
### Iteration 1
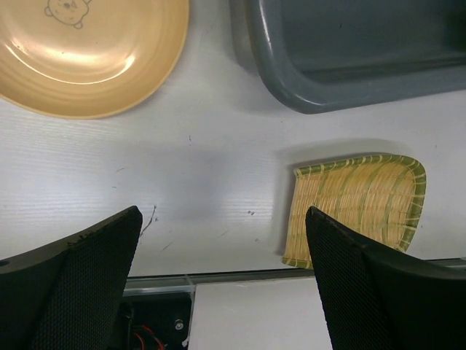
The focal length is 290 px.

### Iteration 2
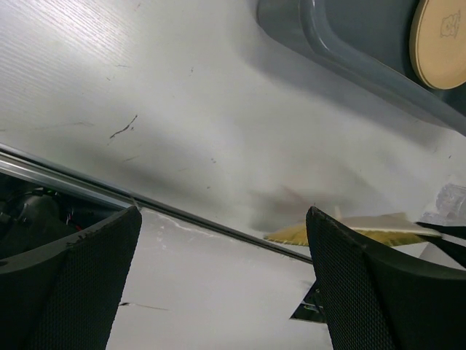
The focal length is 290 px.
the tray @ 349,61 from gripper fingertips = 7.6in
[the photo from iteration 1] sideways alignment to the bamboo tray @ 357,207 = 7.1in to the right
